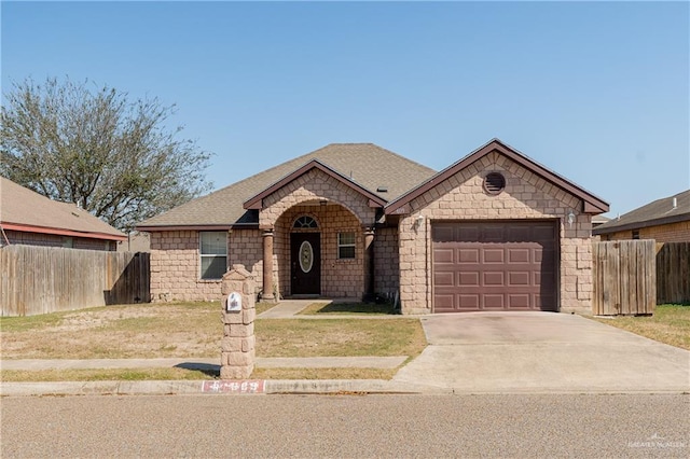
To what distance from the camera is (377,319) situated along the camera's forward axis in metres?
16.3

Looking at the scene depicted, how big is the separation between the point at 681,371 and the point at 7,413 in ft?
31.2

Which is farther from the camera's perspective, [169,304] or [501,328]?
[169,304]

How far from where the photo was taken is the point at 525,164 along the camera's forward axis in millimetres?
16719

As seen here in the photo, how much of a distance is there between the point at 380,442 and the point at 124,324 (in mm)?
11841

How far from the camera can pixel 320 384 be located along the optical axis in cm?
872

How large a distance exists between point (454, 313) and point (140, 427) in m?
11.4

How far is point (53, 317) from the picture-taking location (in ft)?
61.8

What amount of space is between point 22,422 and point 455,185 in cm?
1245

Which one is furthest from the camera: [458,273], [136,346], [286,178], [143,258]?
[143,258]

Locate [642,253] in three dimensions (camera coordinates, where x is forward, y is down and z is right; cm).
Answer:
(1720, 67, 822)

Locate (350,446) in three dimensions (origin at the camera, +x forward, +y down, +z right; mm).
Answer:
(6109, 2135, 58)

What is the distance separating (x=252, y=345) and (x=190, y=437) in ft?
10.2

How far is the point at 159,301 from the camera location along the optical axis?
76.9 feet

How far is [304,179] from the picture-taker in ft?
69.9

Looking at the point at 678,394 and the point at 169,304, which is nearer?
the point at 678,394

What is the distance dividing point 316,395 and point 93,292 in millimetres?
17670

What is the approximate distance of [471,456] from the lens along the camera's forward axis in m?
5.77

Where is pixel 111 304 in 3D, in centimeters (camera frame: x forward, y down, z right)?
(2483, 299, -932)

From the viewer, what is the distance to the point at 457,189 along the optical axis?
672 inches

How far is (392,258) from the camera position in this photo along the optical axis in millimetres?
21922

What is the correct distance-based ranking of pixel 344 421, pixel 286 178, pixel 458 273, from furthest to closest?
pixel 286 178, pixel 458 273, pixel 344 421

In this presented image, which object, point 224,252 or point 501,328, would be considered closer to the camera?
point 501,328
